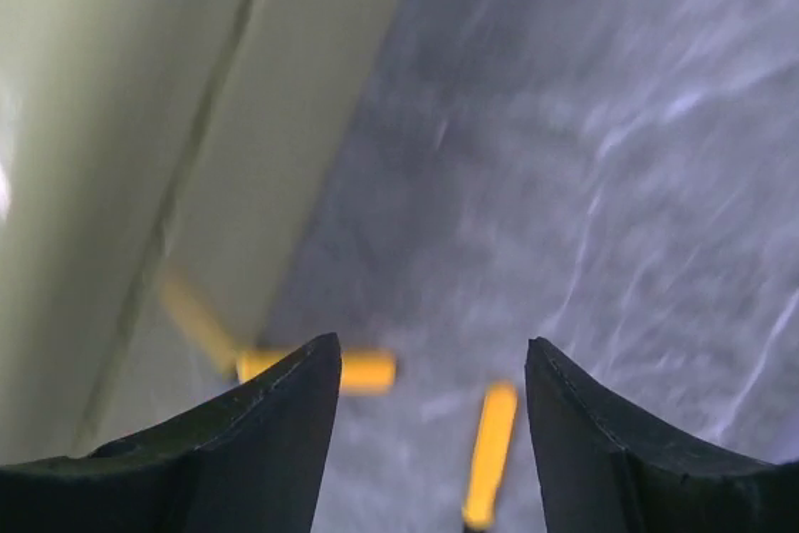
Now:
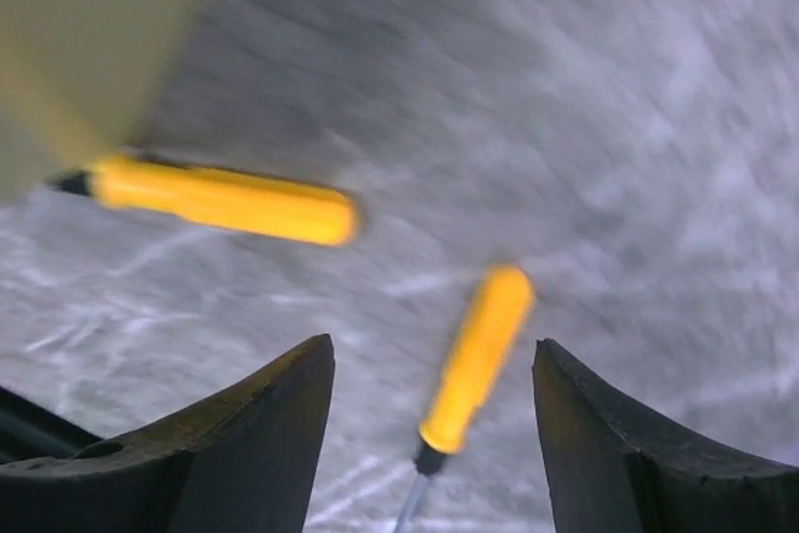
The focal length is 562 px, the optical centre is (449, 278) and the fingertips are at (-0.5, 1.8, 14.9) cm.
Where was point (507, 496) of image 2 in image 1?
out of view
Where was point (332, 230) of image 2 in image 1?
[384, 377]
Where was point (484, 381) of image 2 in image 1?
[500, 466]
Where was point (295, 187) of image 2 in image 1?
[356, 352]
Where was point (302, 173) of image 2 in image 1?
[360, 343]
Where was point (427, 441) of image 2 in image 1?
[468, 521]
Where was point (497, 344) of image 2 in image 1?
[503, 435]
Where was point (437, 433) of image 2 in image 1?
[473, 513]
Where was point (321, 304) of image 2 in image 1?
[380, 432]
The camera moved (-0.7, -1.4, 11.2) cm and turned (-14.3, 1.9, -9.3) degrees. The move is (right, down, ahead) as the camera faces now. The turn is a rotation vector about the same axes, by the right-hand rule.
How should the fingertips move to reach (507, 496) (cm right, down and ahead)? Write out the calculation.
Same point in image 1: out of view, so can't triangulate
Estimated depth ≈ 26.8 cm
Right of the camera = (x − centre x) × depth ÷ focal length = (507 − 449) × 26.8 ÷ 562 = 2.8 cm
Down from the camera = (y − centre y) × depth ÷ focal length = (496 − 278) × 26.8 ÷ 562 = 10.4 cm
Offset = (right, down, depth) − fingertips = (2.8, 10.4, 26.8) − (-0.5, 1.8, 14.9) = (3.3, 8.6, 11.9) cm
If I closed now, would that point be between the fingertips? no
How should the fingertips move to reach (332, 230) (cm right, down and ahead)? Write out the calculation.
Same point in image 1: (384, 377)
Lens distortion: small
With the camera's turn undone = (384, 377) rotated by (14.3, -1.9, 9.3) degrees = (362, 223)
Parallax in x = 362 − 332 = 30 px
Pixels from centre = 362 − 449 = -87 px
Depth = (focal length × move right − pixels from centre × move ahead) ÷ parallax = (562 × (-0.7) − (-87) × 11.2) ÷ 30 = (-393.4 − (-974.4)) ÷ 30 = 581 ÷ 30 = 19.4 cm
Right of the camera = (x − centre x) × depth ÷ focal length = (332 − 449) × 19.4 ÷ 562 = -4.0 cm
Down from the camera = (y − centre y) × depth ÷ focal length = (230 − 278) × 19.4 ÷ 562 = -1.7 cm
Offset = (right, down, depth) − fingertips = (-4.0, -1.7, 19.4) − (-0.5, 1.8, 14.9) = (-3.5, -3.5, 4.5) cm
If I closed now, would that point be between the fingertips? no
